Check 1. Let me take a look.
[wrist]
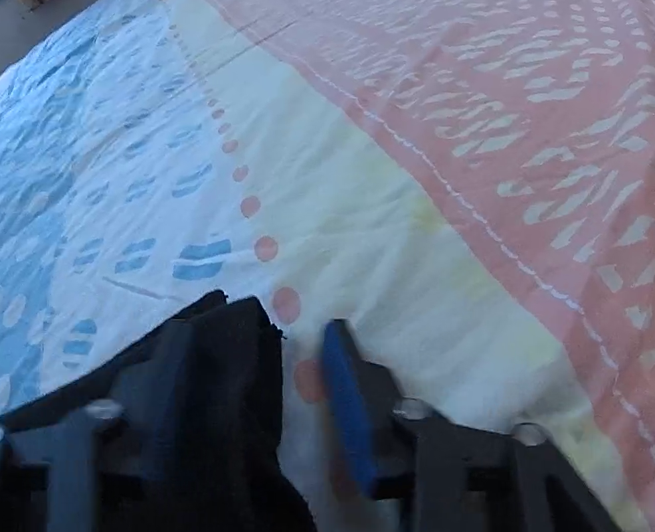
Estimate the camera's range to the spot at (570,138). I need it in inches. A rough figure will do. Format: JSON {"answer_in": 6}
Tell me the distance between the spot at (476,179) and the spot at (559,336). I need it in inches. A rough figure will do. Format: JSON {"answer_in": 3}
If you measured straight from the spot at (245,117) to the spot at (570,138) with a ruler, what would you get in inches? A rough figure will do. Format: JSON {"answer_in": 8}
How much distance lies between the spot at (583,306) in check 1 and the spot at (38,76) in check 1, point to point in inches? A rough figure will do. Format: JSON {"answer_in": 40}
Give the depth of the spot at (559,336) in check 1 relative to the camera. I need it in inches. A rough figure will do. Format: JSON {"answer_in": 4}
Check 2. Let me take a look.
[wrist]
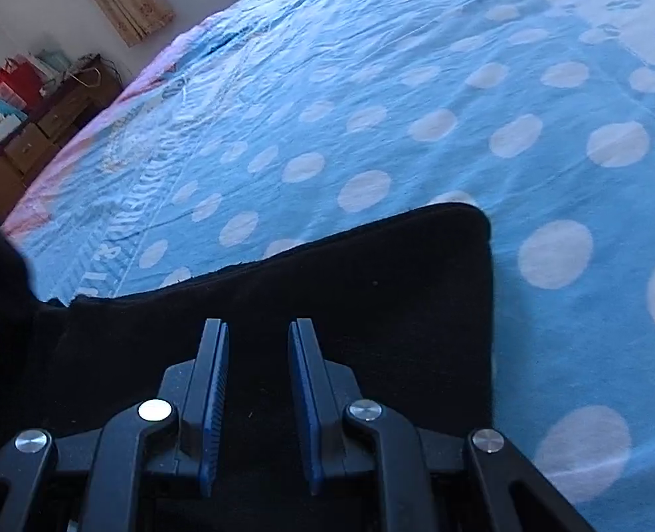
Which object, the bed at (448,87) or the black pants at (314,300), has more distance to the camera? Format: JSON {"answer": "bed"}
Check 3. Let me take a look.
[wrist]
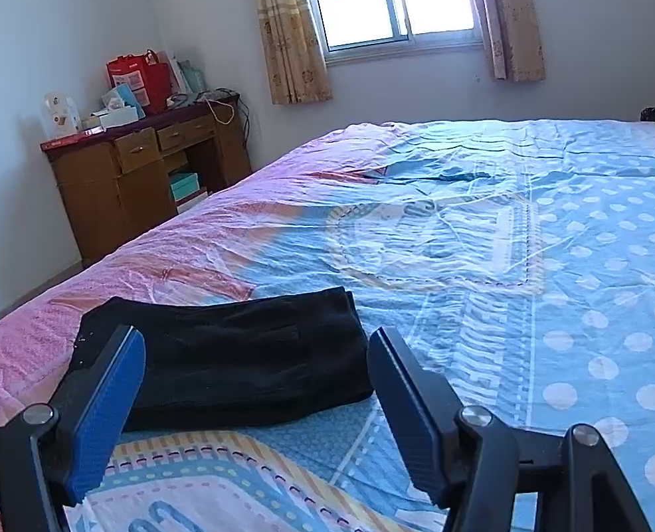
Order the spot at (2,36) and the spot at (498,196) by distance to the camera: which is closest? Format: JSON {"answer": "spot at (498,196)"}
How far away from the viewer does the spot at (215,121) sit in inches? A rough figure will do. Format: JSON {"answer_in": 92}
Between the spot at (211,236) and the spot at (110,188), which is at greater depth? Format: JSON {"answer": "spot at (110,188)"}
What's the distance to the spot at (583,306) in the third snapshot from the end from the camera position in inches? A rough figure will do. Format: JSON {"answer_in": 4}
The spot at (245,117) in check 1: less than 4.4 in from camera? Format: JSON {"answer": false}
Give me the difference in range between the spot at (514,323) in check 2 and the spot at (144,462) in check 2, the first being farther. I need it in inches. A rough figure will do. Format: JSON {"answer_in": 3}
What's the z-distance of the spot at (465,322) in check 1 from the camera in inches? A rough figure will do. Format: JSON {"answer_in": 5}
